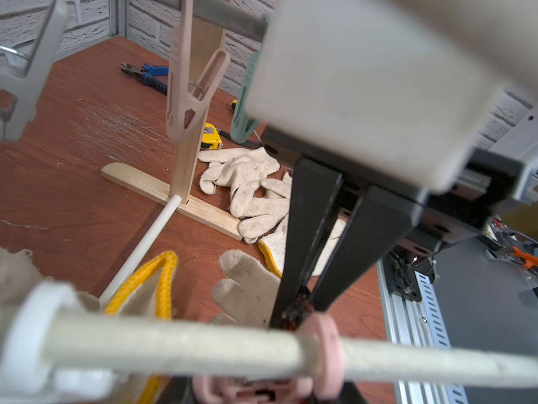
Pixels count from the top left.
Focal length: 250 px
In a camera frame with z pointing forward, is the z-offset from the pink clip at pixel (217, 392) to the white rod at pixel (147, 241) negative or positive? Positive.
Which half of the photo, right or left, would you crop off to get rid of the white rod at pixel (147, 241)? Left.
